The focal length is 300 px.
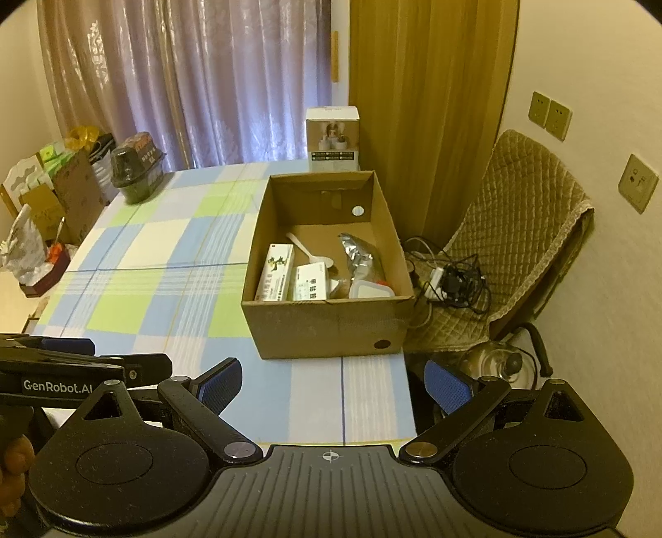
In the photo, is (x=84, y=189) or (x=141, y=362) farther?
(x=84, y=189)

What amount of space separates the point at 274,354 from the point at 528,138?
0.837 metres

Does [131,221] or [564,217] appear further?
[131,221]

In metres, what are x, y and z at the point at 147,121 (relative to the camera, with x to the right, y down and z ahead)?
(-1.056, -0.965, 1.389)

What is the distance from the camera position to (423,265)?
101.7 cm

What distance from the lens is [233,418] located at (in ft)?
1.290

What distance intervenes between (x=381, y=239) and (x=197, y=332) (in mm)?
369

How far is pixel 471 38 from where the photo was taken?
60.3 centimetres

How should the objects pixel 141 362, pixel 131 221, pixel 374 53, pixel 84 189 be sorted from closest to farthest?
pixel 141 362 → pixel 374 53 → pixel 131 221 → pixel 84 189

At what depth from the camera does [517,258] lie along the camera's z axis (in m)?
0.709

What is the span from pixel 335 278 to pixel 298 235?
148 mm

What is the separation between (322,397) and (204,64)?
1.714 m

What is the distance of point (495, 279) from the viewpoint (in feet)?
2.676

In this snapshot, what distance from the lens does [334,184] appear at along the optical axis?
602 millimetres

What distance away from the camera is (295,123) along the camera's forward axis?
5.207 ft

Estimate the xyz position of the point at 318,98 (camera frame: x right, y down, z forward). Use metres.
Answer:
(-0.058, -1.028, 1.474)

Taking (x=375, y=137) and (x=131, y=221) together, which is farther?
(x=375, y=137)

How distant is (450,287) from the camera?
91.6cm

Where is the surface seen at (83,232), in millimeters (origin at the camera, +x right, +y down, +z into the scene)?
(-1245, -276, 1191)

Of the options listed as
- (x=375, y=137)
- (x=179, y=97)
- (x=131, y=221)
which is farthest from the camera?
(x=179, y=97)

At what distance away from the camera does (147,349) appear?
0.465m

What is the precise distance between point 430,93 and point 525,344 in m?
0.766

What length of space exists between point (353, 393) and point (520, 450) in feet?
1.263
